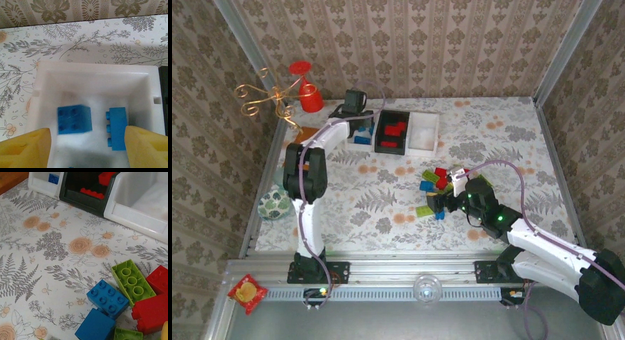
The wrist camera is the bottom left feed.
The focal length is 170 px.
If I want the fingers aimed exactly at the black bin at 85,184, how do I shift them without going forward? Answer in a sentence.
The sideways and vertical offset from the gripper's axis to the black bin at 85,184 is 0.024 m to the right and 0.079 m up.
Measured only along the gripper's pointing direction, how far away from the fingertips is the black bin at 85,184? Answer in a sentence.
The fingertips would come level with the black bin at 85,184 after a forward move of 0.361 m.
